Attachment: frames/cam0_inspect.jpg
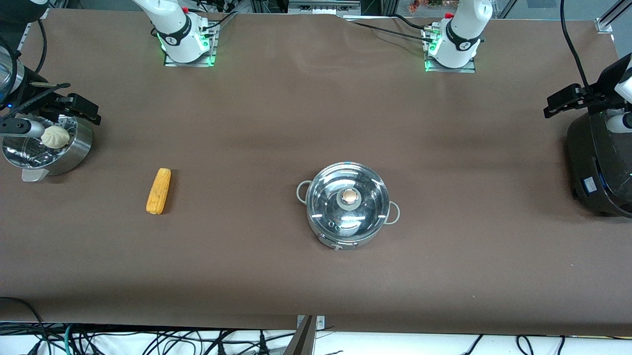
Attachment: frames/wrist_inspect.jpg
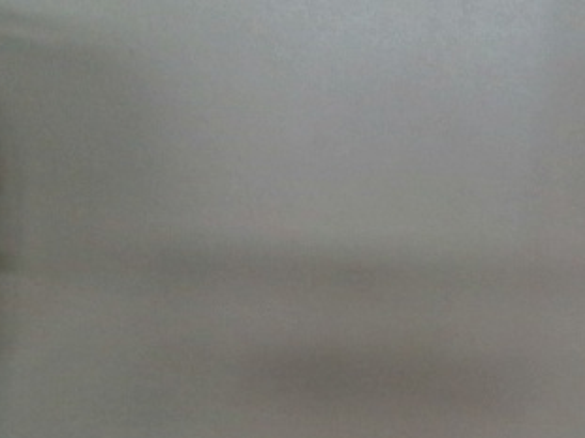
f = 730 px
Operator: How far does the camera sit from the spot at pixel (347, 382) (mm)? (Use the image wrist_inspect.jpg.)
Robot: 624 mm
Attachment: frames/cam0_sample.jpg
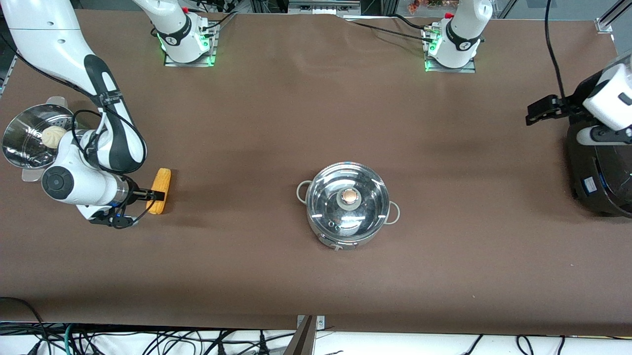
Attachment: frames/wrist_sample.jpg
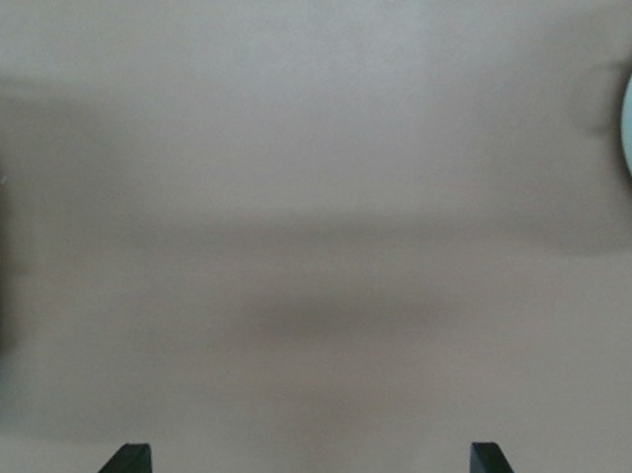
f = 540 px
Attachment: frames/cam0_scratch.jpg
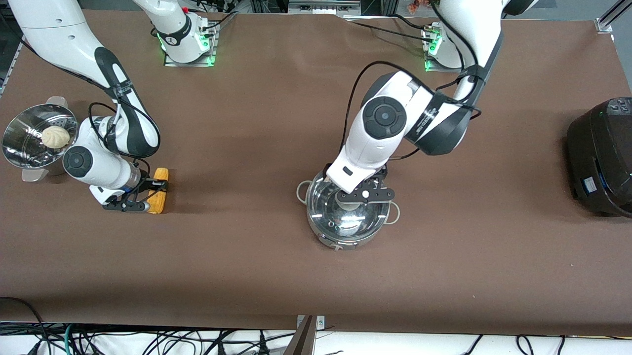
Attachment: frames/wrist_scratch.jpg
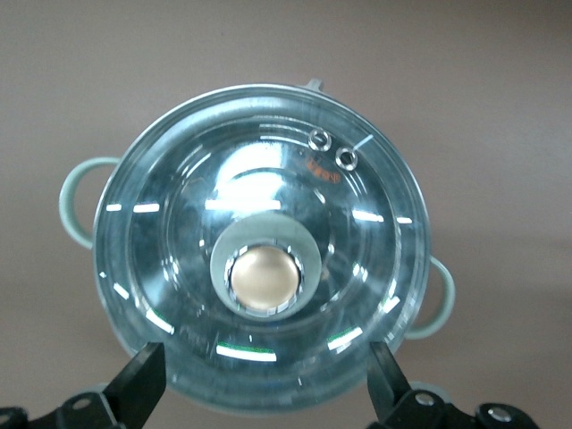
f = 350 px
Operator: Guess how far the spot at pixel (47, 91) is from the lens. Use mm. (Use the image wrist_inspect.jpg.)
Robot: 619 mm
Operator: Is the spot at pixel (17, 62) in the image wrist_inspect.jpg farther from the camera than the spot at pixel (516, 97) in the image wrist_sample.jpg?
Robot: Yes
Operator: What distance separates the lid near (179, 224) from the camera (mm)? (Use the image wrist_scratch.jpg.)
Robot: 300 mm
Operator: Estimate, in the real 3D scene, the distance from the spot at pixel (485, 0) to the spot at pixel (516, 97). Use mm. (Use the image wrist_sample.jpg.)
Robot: 99 mm
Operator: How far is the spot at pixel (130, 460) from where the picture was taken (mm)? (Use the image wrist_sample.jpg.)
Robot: 144 mm
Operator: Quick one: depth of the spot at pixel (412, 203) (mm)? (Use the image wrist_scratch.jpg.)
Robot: 256 mm
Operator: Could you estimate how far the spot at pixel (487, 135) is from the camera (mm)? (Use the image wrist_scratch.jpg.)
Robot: 389 mm
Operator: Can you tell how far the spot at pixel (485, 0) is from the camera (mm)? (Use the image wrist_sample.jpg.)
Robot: 519 mm
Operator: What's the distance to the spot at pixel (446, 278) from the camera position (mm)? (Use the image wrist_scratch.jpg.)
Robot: 280 mm
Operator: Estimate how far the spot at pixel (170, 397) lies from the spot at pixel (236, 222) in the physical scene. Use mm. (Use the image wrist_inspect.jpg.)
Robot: 168 mm
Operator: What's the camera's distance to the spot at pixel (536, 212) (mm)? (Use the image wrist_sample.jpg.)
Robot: 562 mm
